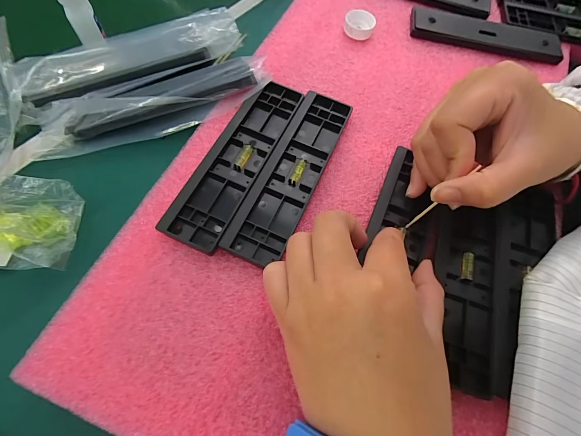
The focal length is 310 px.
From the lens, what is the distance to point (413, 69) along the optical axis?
1.006ft

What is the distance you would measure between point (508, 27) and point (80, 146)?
44.5 centimetres

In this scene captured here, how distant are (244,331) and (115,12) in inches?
20.45

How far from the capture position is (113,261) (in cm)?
20.1

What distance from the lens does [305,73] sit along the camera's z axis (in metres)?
0.290

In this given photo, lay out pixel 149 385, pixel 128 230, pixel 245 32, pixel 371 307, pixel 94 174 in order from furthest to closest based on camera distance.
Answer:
pixel 245 32
pixel 94 174
pixel 128 230
pixel 149 385
pixel 371 307

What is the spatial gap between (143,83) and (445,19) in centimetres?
31.8

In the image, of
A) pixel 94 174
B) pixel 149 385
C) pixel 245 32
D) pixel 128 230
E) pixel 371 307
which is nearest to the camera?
pixel 371 307

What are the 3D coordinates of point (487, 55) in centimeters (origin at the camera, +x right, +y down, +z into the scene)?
(20.6, -16.9, 32.2)

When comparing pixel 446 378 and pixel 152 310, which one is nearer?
pixel 446 378

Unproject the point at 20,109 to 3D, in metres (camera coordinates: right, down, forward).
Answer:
(-0.229, -0.092, 0.261)

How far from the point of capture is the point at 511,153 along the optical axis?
0.183m

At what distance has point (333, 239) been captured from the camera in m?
0.161

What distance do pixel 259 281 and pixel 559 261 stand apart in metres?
0.200

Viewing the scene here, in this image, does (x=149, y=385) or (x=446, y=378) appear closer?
(x=446, y=378)

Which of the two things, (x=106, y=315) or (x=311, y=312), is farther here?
(x=106, y=315)

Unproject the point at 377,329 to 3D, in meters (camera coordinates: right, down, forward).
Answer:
(0.037, 0.047, 0.131)

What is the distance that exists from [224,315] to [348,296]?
0.301 feet

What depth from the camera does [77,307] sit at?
0.187 metres

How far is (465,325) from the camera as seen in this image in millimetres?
197

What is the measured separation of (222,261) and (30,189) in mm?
147

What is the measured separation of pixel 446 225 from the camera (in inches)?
9.06

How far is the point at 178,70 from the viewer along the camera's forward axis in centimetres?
27.4
